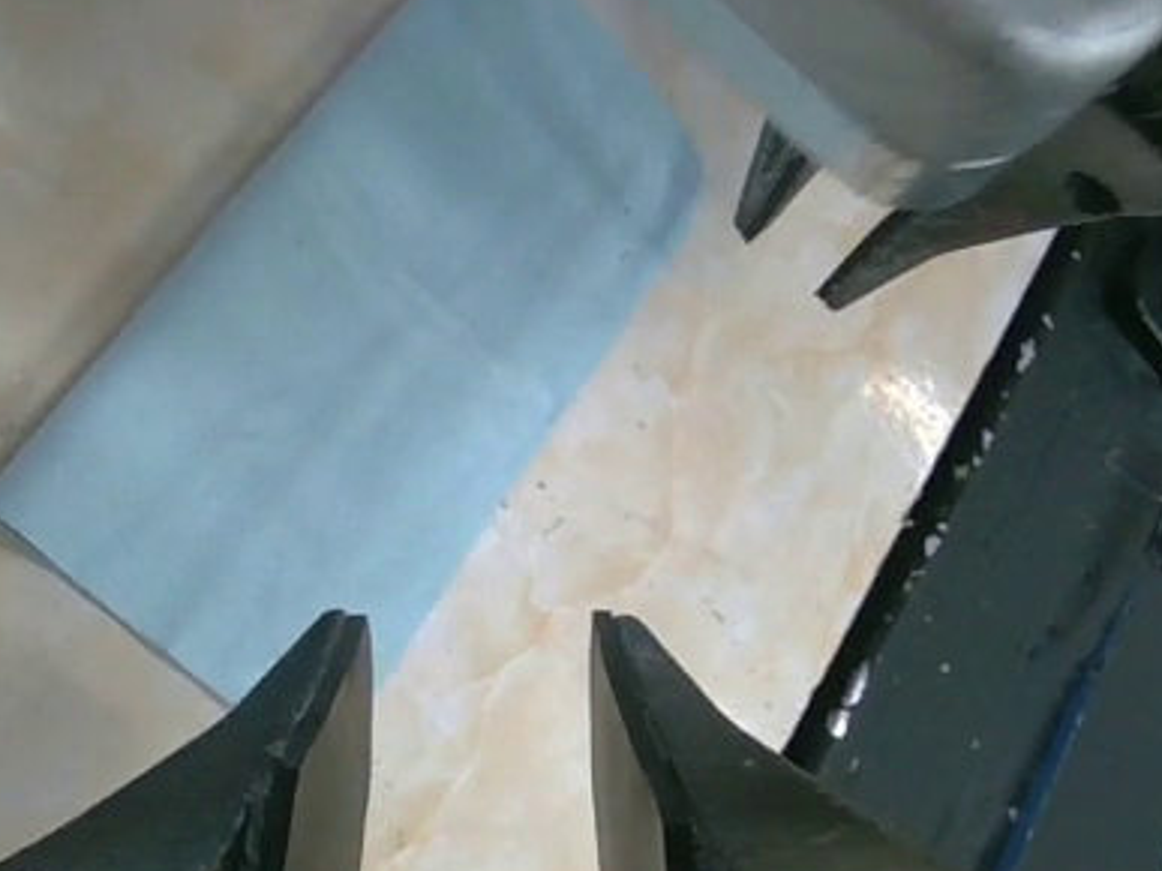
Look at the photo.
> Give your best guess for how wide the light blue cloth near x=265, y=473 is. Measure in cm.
6.8 centimeters
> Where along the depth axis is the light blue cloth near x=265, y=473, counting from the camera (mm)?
205 millimeters
